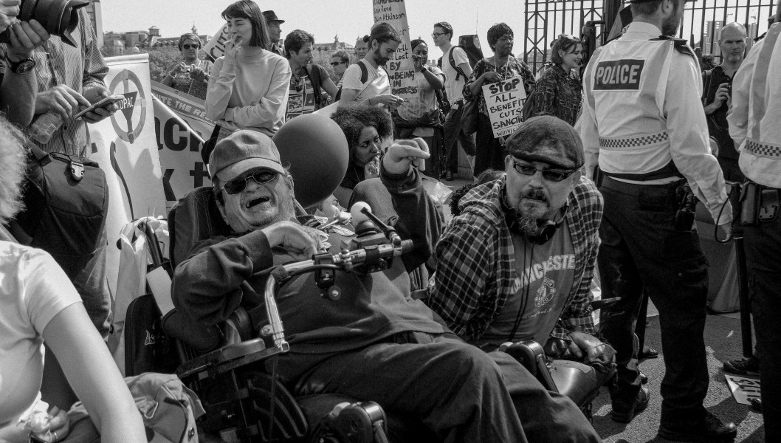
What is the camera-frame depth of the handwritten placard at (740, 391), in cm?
440.2
